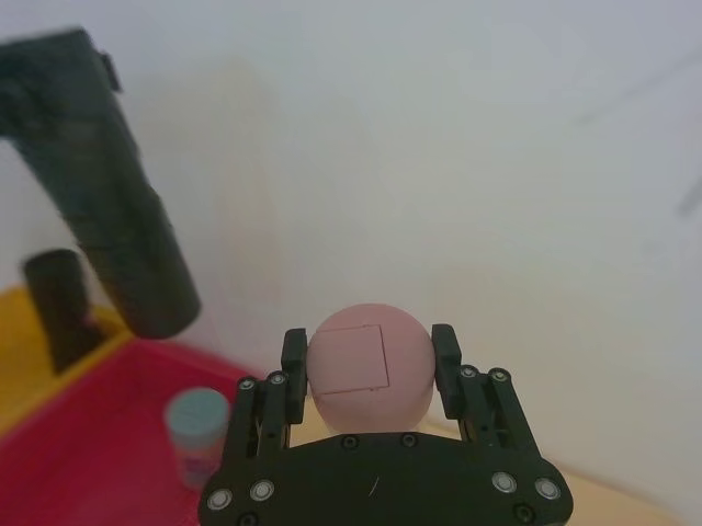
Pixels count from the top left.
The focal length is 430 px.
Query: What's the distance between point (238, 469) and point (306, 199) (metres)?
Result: Around 0.250 metres, point to point.
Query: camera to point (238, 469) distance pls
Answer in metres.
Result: 0.108 metres.
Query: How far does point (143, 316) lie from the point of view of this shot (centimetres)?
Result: Roughly 24.8 centimetres from the viewpoint.
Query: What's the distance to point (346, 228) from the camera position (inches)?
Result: Looks like 13.1 inches.
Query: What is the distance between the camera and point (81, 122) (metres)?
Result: Approximately 0.181 metres.
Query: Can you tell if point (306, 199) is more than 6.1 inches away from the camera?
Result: yep
